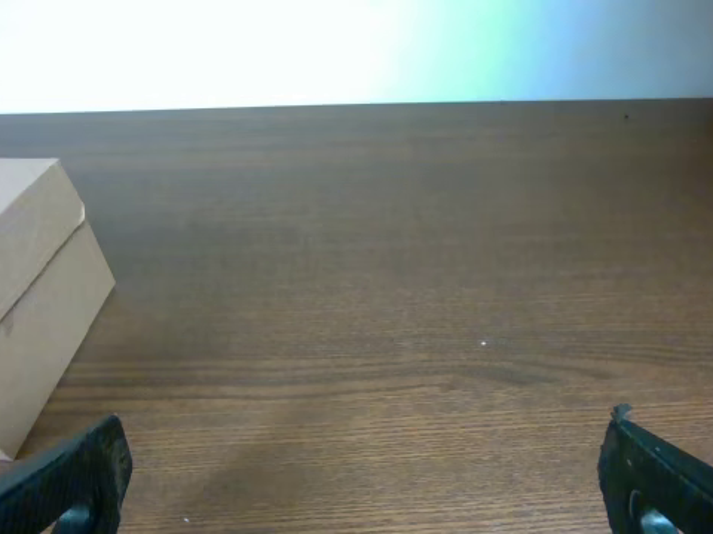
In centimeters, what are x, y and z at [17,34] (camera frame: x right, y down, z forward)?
(-36.8, -25.2, 52.3)

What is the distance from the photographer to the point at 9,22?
0.515 m

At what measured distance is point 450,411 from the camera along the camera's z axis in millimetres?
268

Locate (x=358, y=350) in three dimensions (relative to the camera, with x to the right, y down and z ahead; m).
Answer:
(0.002, 0.052, 0.302)

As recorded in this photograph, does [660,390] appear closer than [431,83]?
Yes

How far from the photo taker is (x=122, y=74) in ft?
1.838

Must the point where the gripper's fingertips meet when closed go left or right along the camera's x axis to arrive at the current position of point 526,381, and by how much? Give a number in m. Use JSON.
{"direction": "right", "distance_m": 0.099}

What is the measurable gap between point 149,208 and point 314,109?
0.253m

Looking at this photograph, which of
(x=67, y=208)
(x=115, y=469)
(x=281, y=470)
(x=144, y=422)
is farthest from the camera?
(x=67, y=208)

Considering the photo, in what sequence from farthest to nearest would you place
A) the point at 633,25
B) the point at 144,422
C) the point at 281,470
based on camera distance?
the point at 633,25
the point at 144,422
the point at 281,470

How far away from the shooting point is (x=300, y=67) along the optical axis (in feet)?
1.875

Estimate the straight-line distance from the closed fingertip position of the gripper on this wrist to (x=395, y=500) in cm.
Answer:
15.8

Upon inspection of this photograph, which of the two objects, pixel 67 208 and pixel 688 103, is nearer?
pixel 67 208

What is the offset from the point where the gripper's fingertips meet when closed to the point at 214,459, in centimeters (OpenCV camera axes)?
(-7.4, 6.4, 15.2)

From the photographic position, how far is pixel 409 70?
58.4cm

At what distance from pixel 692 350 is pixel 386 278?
0.204m

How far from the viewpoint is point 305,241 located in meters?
0.386

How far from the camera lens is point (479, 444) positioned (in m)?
0.253

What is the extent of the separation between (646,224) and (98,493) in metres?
0.442

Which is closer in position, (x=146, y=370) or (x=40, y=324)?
(x=40, y=324)

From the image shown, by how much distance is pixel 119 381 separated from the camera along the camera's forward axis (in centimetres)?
28.3

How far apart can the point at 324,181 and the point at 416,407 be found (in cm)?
25.4

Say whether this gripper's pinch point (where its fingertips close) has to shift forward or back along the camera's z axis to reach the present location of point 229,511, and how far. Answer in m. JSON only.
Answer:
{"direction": "forward", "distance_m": 0.133}

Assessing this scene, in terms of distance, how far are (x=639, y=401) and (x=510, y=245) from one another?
15.1cm

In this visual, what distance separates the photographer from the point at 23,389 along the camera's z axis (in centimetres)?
25.1

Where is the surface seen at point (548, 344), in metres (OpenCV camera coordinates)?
(0.123, 0.050, 0.305)

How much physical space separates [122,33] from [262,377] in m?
0.454
